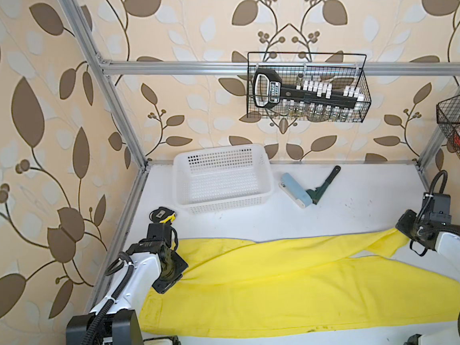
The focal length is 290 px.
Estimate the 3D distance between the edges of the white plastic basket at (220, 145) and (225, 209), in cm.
27.4
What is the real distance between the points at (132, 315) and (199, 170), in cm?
78.4
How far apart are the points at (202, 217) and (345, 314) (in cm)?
57.7
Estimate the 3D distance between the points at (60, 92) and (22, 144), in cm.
19.8
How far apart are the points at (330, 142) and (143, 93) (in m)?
0.721
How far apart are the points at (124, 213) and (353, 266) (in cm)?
86.0
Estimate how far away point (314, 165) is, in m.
1.228
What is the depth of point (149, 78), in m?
0.982
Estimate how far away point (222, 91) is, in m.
1.021
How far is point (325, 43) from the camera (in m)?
0.890
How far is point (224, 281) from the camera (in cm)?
92.1
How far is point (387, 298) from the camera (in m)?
0.878
